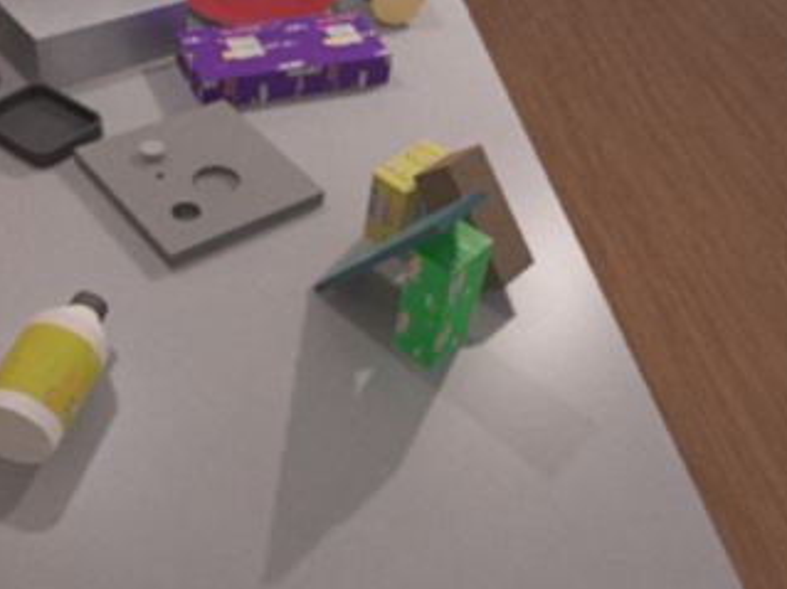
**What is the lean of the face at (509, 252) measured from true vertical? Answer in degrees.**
45

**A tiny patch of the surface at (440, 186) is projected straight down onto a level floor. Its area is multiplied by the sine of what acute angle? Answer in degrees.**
1

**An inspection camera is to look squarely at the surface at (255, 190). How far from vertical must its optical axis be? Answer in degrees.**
0

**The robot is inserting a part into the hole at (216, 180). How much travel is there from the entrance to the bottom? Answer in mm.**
9

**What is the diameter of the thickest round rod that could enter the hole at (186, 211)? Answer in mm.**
29

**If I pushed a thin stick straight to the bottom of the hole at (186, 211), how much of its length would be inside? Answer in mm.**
13

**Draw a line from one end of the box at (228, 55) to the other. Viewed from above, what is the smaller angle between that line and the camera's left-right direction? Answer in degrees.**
26

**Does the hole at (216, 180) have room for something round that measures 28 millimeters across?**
Yes

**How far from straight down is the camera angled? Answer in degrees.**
45

